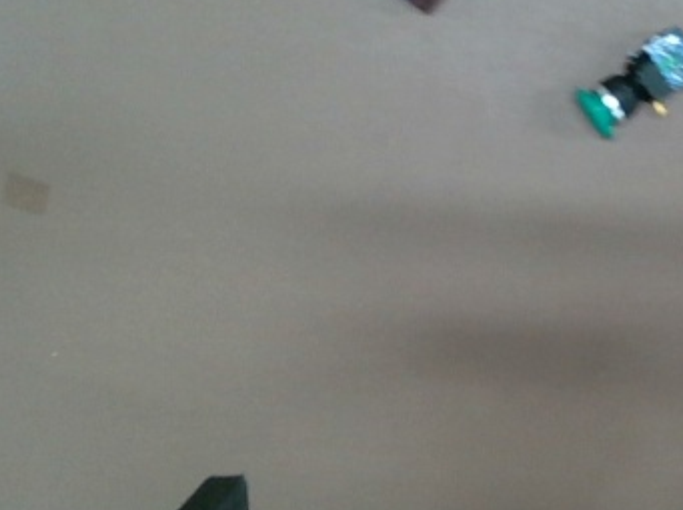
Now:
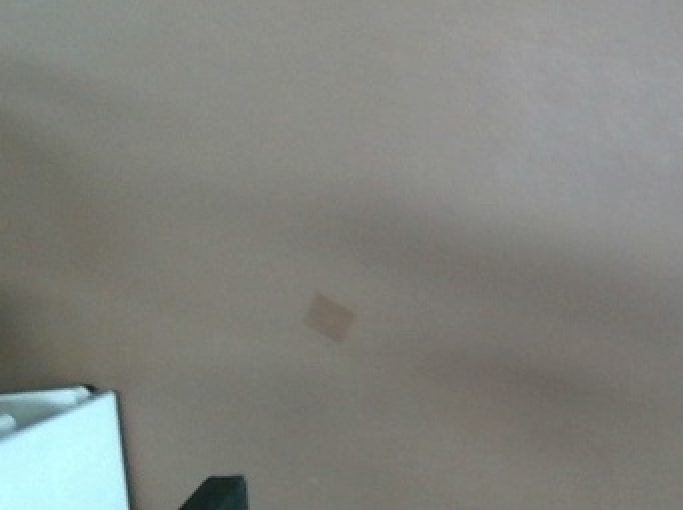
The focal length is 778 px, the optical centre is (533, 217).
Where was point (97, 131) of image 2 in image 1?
out of view
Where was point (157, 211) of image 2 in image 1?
out of view
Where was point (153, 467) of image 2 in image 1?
out of view
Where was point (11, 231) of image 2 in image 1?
out of view
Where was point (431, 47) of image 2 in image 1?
out of view
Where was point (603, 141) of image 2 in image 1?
out of view
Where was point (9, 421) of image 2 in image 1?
out of view
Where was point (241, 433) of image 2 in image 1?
out of view
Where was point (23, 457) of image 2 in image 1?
out of view
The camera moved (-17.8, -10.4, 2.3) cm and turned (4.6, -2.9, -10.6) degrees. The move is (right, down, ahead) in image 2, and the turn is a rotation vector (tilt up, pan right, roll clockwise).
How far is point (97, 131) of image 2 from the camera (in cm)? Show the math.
Same point in image 1: out of view, so can't triangulate
Estimated depth ≈ 52.7 cm
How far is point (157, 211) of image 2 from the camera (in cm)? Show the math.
Same point in image 1: out of view, so can't triangulate
Estimated depth ≈ 52.9 cm
